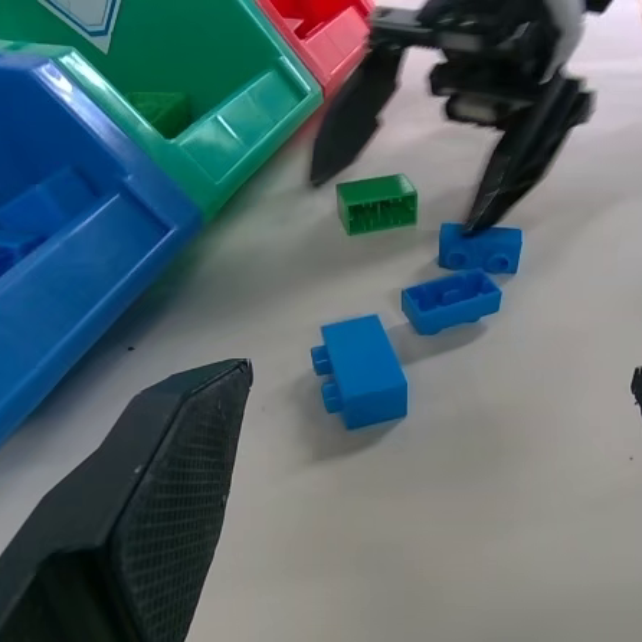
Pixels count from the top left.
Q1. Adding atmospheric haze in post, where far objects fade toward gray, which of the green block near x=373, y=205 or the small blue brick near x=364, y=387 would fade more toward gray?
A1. the green block

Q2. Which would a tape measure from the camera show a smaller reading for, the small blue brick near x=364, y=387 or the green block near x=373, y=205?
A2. the small blue brick

